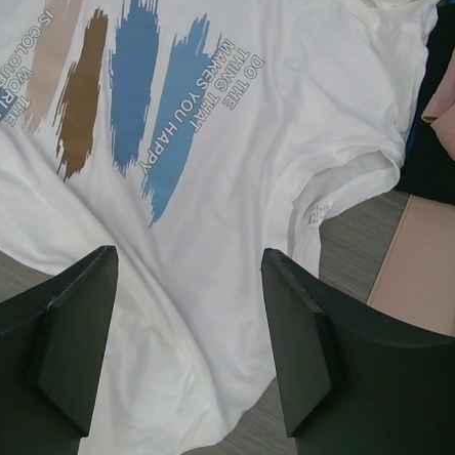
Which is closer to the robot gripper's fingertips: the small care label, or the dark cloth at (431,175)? The small care label.
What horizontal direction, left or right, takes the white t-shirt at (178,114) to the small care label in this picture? Right.
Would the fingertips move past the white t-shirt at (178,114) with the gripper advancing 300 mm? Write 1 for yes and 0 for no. 1
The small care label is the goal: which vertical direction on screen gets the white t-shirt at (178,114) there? Down.
